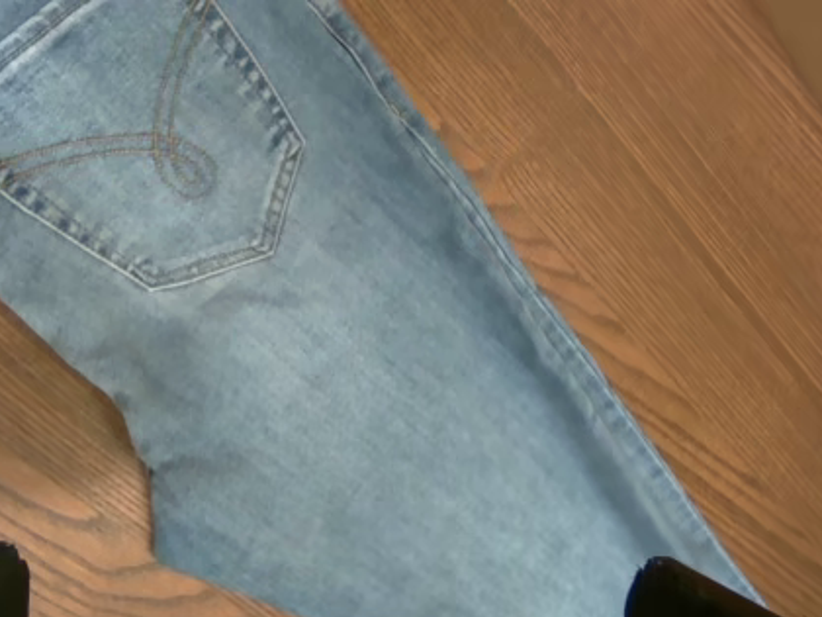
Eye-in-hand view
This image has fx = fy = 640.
Prompt: Imagine arms parked at each side of the frame. Which arm, left or right, would need to stretch less to reach the back pocket?
Response: Left

Prompt: To protect a centred gripper from the back pocket, on which side should a bumper pad go, left or right?
Response: Left

